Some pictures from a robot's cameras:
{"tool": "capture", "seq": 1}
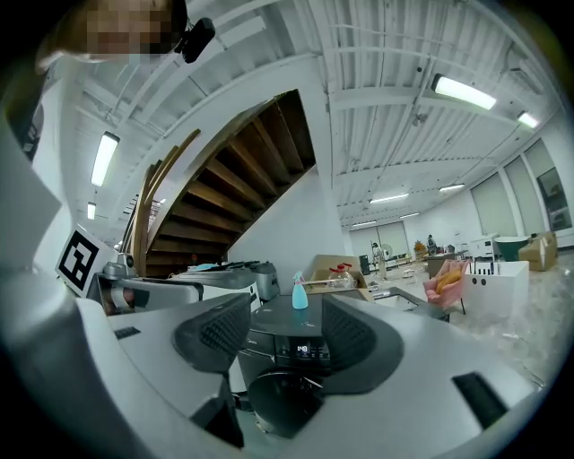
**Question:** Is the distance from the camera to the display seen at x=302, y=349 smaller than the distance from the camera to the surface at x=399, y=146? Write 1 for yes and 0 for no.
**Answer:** 1

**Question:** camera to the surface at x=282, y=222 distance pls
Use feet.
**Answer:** 6.9

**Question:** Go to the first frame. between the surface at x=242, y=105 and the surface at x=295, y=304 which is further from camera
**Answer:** surface at x=242, y=105

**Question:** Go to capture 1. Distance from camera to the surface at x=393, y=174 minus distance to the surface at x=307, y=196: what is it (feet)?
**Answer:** 1.3

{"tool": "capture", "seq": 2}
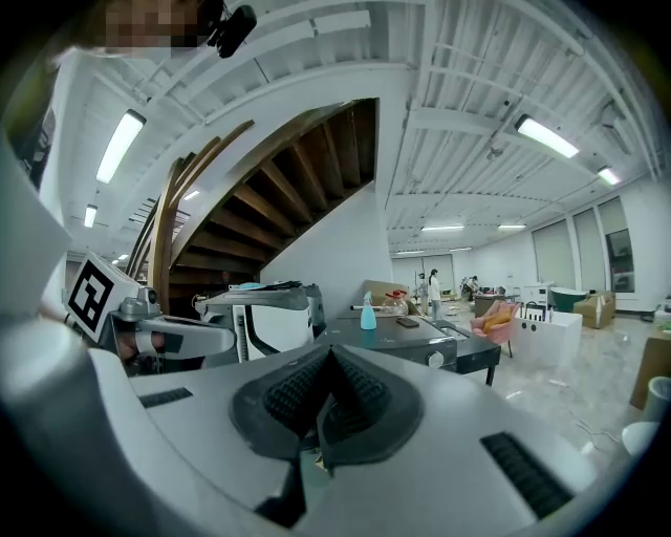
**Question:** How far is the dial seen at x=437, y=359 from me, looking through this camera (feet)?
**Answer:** 1.6

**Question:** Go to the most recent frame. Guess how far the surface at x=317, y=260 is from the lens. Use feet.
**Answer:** 7.1

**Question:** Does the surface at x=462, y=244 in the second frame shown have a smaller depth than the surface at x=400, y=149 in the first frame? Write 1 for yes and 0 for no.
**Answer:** 0

